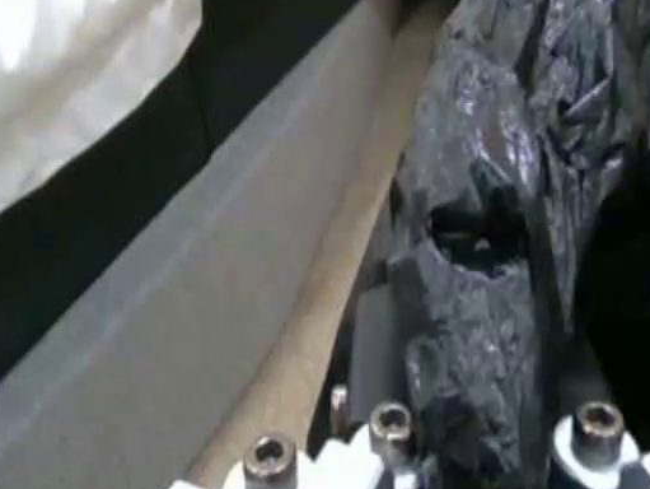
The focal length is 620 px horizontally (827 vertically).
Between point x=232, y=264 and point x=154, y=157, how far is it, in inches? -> roughly 4.8 in
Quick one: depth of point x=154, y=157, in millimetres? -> roughly 539 mm
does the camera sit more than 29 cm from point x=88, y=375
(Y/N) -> Y
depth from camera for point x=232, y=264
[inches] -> roughly 24.7 in
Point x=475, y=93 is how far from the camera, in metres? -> roughly 0.114 m
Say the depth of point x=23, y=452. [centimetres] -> roughly 44.5 cm
